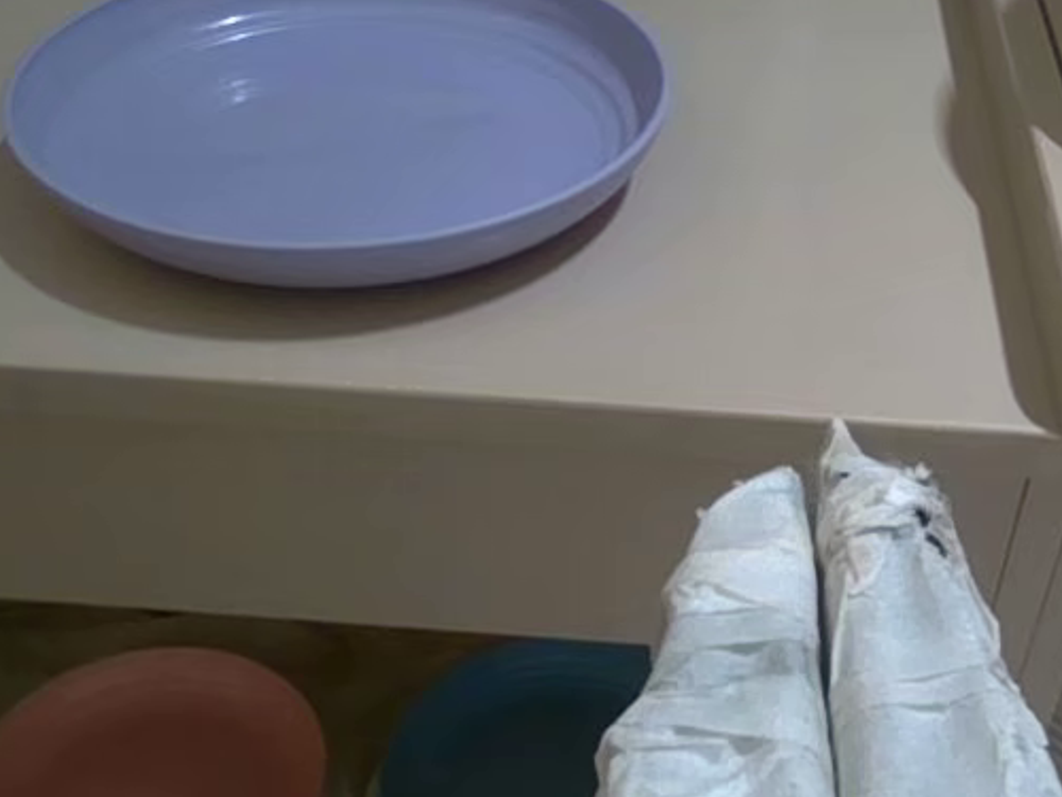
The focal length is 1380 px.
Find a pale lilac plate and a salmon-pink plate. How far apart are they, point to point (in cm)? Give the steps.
Pale lilac plate: at (321, 117), depth ≈ 43.3 cm
Salmon-pink plate: at (143, 787), depth ≈ 75.4 cm
Gap across the image ≈ 32.0 cm
Depth gap = 75.4 - 43.3 = 32.1 cm
Total distance = √(gap across the image² + depth gap²) = √(32.0² + 32.1²) = 45.3 cm
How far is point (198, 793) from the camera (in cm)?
75.1
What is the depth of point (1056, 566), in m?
0.37
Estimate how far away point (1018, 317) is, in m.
0.38
